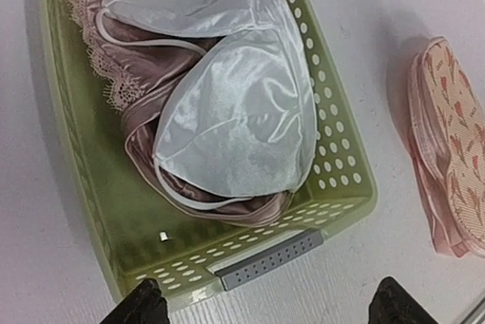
If we only count the gripper's forward direction, how far is the light green lattice basket at [347, 141] from the fingertips? Give it in cm. Say it as you would aloud. Write None for anything that's not in the picture. nineteen centimetres
